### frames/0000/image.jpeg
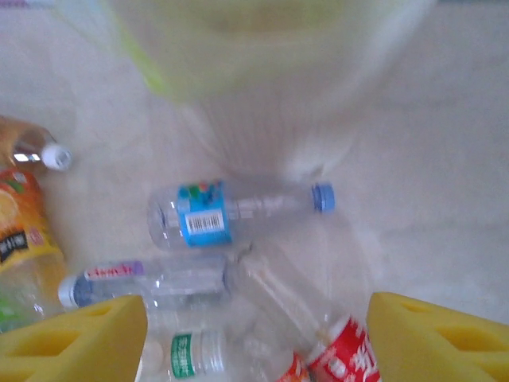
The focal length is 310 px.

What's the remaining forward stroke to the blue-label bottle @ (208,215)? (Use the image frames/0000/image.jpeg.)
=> The forward distance from the fingertips along the gripper's pointing direction to the blue-label bottle @ (208,215) is 20.1 cm.
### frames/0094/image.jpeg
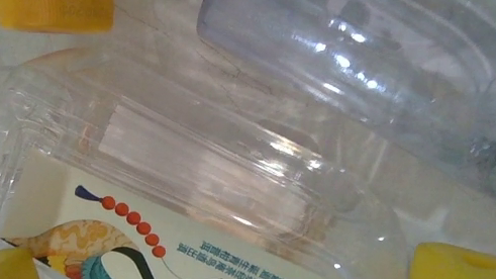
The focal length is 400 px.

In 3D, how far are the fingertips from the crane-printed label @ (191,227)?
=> The crane-printed label @ (191,227) lies roughly 1.7 cm from the fingertips.
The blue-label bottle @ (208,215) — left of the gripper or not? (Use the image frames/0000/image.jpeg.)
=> Yes
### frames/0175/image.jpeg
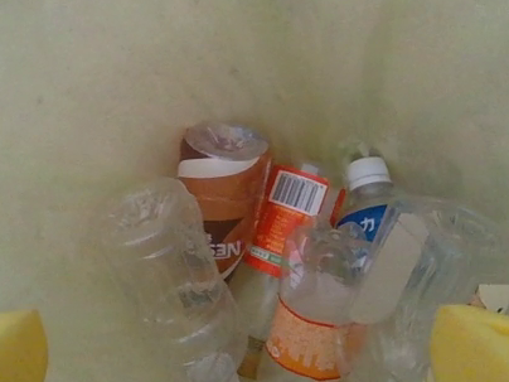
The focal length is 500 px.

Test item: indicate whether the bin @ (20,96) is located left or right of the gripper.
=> To bring the tool in line with the bin @ (20,96), nudge it left.
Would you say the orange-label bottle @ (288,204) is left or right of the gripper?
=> In the photo, the orange-label bottle @ (288,204) is found to the right of the gripper.
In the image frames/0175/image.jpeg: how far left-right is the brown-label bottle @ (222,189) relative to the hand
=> Measured sideways from the fingers, the position of the brown-label bottle @ (222,189) is 0.6 cm to the left.
